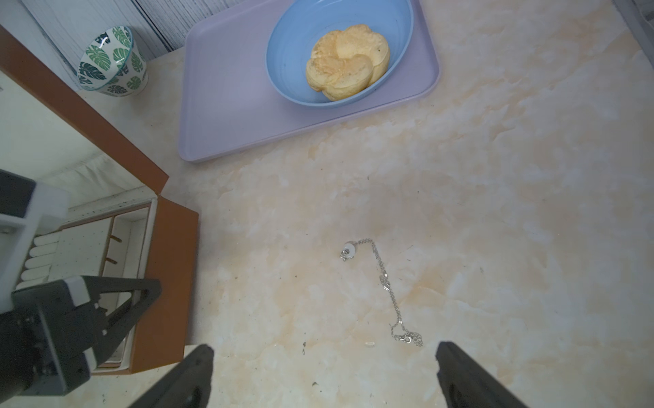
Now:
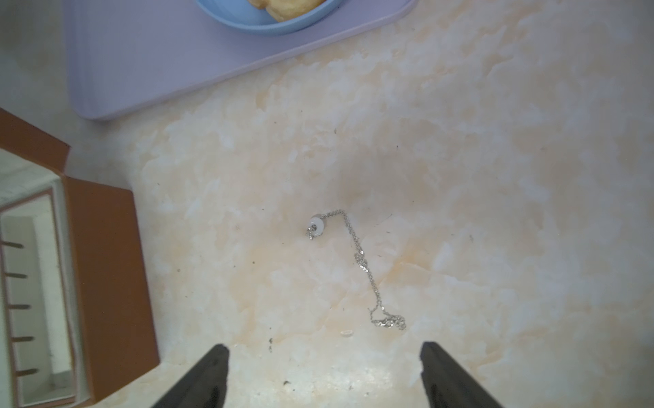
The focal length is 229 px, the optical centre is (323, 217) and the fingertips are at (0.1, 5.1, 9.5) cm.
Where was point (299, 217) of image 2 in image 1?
[335, 242]
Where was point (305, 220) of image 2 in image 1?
[340, 245]
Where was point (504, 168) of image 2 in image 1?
[510, 213]
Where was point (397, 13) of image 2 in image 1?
[421, 95]
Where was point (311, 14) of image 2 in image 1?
[356, 96]
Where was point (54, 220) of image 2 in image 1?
[145, 226]
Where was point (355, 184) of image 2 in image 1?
[383, 219]
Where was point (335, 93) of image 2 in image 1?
[369, 149]
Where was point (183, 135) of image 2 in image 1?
[252, 175]
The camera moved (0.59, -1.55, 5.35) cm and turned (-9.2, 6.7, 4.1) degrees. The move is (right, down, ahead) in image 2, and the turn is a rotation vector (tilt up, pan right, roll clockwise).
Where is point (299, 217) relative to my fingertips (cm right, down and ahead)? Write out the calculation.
Same point in image 1: (335, 242)
Lens distortion: small, but non-square pixels can throw off triangulation
Depth ≈ 21.3 cm
Right of the camera = (x − centre x) × depth ÷ focal length = (299 − 323) × 21.3 ÷ 229 = -2.2 cm
Down from the camera = (y − centre y) × depth ÷ focal length = (217 − 217) × 21.3 ÷ 229 = 0.0 cm
Offset = (right, down, depth) − fingertips = (-2.2, 0.0, 21.3) − (0.1, 5.1, 9.5) = (-2.3, -5.1, 11.8) cm
Would the fingertips close on that exact spot? no
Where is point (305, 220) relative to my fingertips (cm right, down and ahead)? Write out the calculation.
Same point in image 1: (340, 245)
Lens distortion: small, but non-square pixels can throw off triangulation
Depth ≈ 21.2 cm
Right of the camera = (x − centre x) × depth ÷ focal length = (305 − 323) × 21.2 ÷ 229 = -1.7 cm
Down from the camera = (y − centre y) × depth ÷ focal length = (220 − 217) × 21.2 ÷ 229 = 0.3 cm
Offset = (right, down, depth) − fingertips = (-1.7, 0.3, 21.2) − (0.1, 5.1, 9.5) = (-1.8, -4.8, 11.7) cm
Would the fingertips close on that exact spot? no
